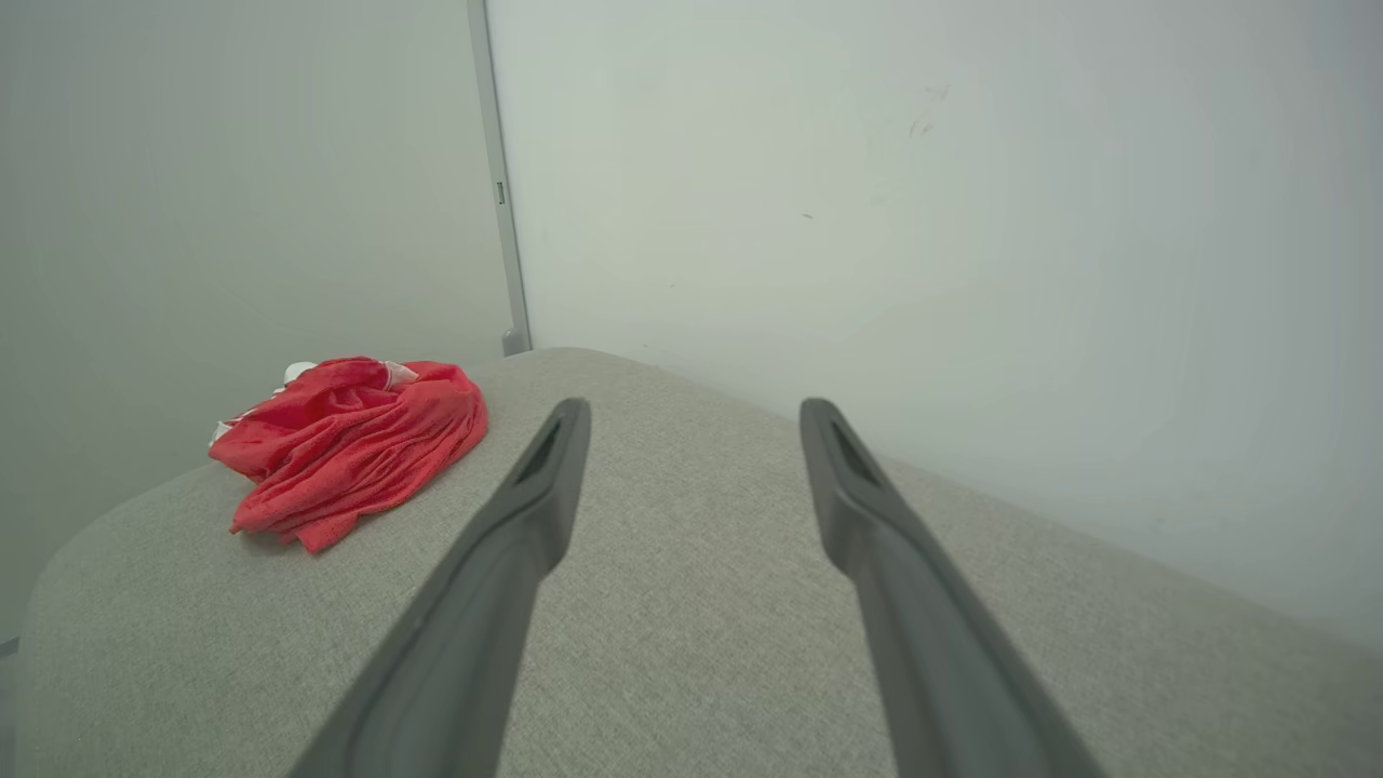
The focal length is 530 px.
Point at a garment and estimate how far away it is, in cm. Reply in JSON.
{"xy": [338, 446], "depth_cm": 35.2}
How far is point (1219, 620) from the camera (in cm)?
28.3
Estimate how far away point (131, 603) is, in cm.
29.4
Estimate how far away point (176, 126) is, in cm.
57.1
